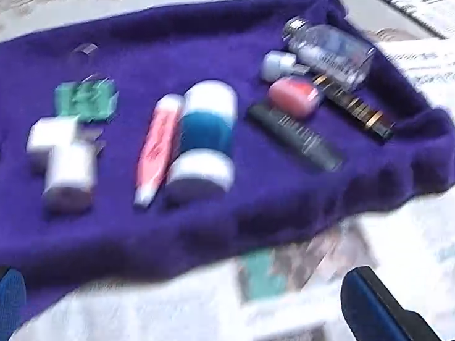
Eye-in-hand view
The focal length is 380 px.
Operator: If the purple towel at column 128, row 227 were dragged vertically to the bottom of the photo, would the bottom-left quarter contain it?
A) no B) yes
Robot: B
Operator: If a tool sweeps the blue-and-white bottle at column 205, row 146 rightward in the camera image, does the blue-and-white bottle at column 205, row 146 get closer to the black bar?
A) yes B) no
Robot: A
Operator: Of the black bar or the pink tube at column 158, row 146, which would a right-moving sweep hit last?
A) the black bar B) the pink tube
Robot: A
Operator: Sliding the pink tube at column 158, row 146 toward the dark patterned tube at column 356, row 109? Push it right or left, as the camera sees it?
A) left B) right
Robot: B
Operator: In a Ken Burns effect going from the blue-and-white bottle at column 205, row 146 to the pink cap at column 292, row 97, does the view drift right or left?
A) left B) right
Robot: B
